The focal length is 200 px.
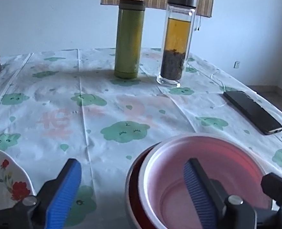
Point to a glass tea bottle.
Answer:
(176,40)

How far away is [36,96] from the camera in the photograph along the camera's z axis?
0.338 metres

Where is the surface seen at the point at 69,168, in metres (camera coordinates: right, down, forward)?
(-0.040, 0.031, 0.102)

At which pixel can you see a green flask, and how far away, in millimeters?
(130, 39), 412 millimeters

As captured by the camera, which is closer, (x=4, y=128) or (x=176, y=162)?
(x=176, y=162)

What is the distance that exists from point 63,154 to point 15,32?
1.668m

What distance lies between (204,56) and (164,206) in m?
2.181

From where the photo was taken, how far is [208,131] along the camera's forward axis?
0.306 meters

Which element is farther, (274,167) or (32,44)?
(32,44)

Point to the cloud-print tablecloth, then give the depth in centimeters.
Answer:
(86, 111), 31.7 centimeters

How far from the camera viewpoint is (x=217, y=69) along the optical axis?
0.624 m

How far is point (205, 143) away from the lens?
0.185 meters

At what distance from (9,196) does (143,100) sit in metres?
0.285

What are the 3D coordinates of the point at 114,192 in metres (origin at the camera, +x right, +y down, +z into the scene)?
(-0.027, 0.084, 0.196)

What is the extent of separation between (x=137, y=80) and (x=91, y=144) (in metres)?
0.242

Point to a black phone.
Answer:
(252, 112)

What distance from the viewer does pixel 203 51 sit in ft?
6.767

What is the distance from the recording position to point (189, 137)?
18.3 cm

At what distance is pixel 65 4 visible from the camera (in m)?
1.372

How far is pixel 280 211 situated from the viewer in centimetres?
6.5

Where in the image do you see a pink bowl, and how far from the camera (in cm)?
(172,197), 17.9 cm

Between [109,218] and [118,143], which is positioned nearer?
[109,218]
